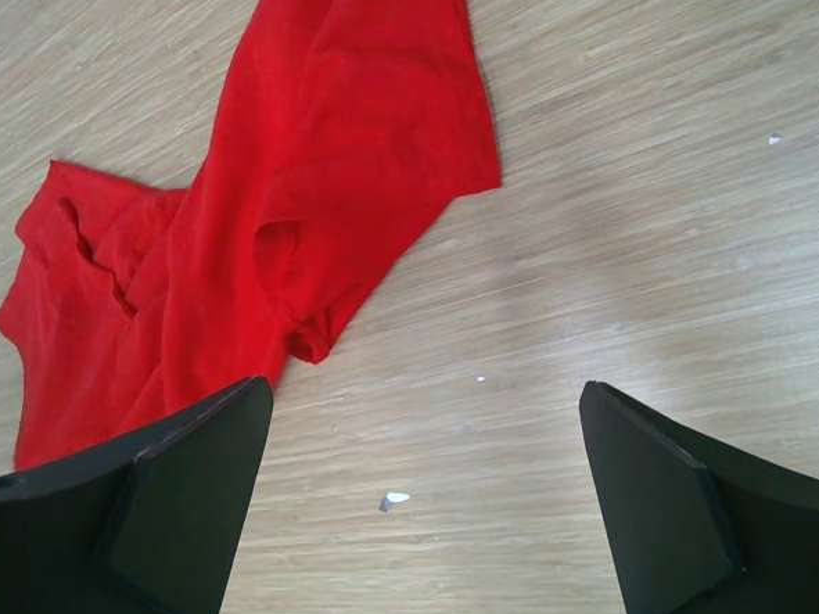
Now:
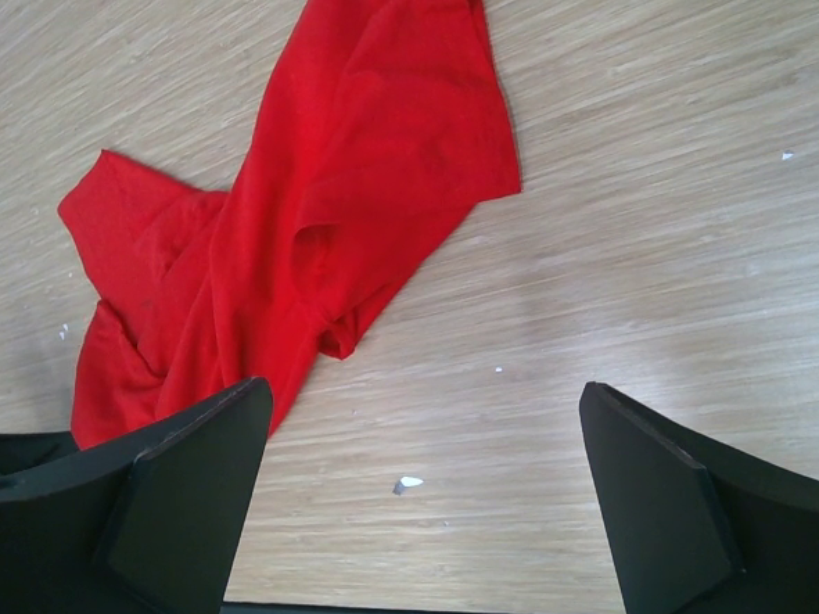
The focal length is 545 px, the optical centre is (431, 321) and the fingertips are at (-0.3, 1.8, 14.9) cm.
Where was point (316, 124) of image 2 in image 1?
[280, 110]
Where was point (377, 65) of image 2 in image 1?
[346, 45]
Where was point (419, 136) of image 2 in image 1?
[391, 124]
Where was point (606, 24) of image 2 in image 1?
[574, 5]
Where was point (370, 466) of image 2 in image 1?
[355, 483]
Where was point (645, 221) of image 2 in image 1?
[625, 216]
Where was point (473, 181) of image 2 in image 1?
[449, 175]
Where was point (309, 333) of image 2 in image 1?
[277, 334]
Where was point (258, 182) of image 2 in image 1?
[219, 176]
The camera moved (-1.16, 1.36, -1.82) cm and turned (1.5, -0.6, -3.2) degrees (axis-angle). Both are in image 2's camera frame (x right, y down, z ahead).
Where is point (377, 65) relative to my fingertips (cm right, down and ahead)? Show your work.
Same point in image 1: (346, 45)
Lens distortion: small
Without the rotation = (346, 45) rotated by (-1.5, 0.6, 3.2) degrees = (368, 59)
Disparity in x = 368 - 377 = -9 px, too small to triangulate
Depth ≈ 32.4 cm
Right of the camera = (x - centre x) · depth / focal length = (377 - 431) · 32.4 / 545 = -3.2 cm
Down from the camera = (y - centre y) · depth / focal length = (65 - 321) · 32.4 / 545 = -15.2 cm
Offset = (right, down, depth) - fingertips = (-3.2, -15.2, 32.4) - (-0.3, 1.8, 14.9) = (-2.9, -17.0, 17.5) cm
If I closed now, would that point be between the fingertips? no
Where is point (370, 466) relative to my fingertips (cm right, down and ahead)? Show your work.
Same point in image 1: (355, 483)
Lens distortion: small
Without the rotation = (355, 483) rotated by (-1.5, 0.6, 3.2) degrees = (351, 494)
Disparity in y = 494 - 466 = 28 px
Pixels from centre = 494 - 321 = 173 px
Depth = (focal length · move down - pixels from centre · move ahead) / disparity = (545 · 1.36 - 173 · (-1.82)) / 28 = (741.2 - (-314.86)) / 28 = 1056.06 / 28 = 37.7 cm
Right of the camera = (x - centre x) · depth / focal length = (370 - 431) · 37.7 / 545 = -4.2 cm
Down from the camera = (y - centre y) · depth / focal length = (466 - 321) · 37.7 / 545 = 10.0 cm
Offset = (right, down, depth) - fingertips = (-4.2, 10.0, 37.7) - (-0.3, 1.8, 14.9) = (-3.9, 8.2, 22.8) cm
If I closed now, would that point be between the fingertips? no
